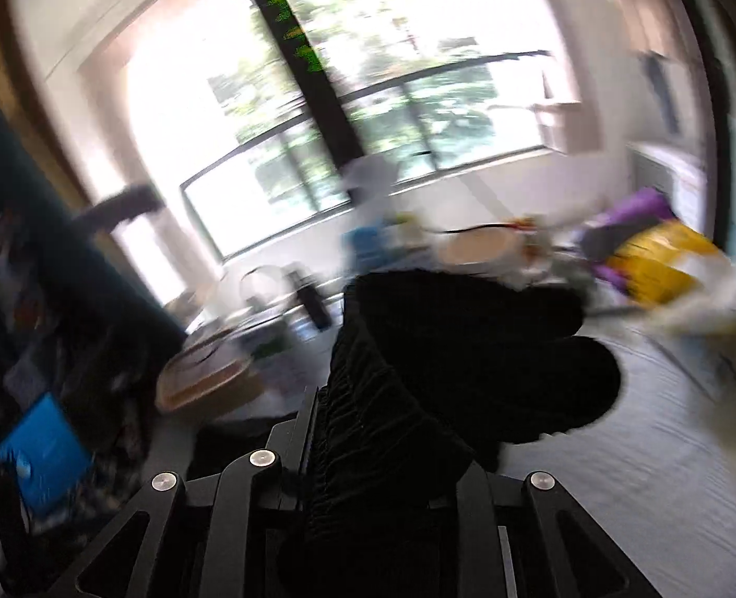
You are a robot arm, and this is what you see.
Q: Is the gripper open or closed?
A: Closed on black fabric
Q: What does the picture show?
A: A gripper holds a gathered black fabric item in front of a cluttered white surface by a bright window with greenery outside.
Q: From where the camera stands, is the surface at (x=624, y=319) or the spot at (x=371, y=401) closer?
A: The spot at (x=371, y=401) is the nearer one.
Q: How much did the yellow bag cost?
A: I can't tell its price from the photo.
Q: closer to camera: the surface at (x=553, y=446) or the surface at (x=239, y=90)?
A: The nearer one is the surface at (x=553, y=446).
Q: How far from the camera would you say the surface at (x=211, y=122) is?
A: 1625 mm, roughly.
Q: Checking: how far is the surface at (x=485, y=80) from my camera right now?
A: 1542 mm, roughly.
